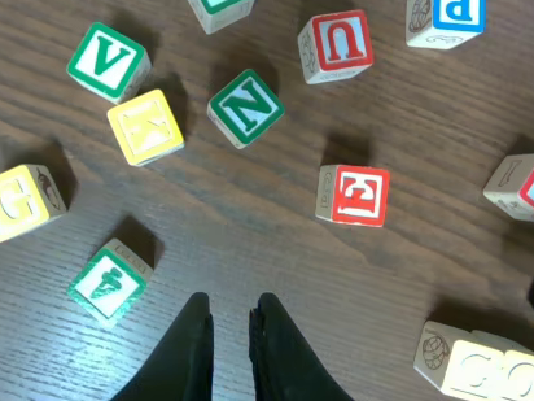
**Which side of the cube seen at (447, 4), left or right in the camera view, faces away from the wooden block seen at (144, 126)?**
right

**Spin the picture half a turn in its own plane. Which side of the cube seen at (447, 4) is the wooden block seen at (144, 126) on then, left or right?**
right

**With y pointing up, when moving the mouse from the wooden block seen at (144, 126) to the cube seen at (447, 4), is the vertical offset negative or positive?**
positive

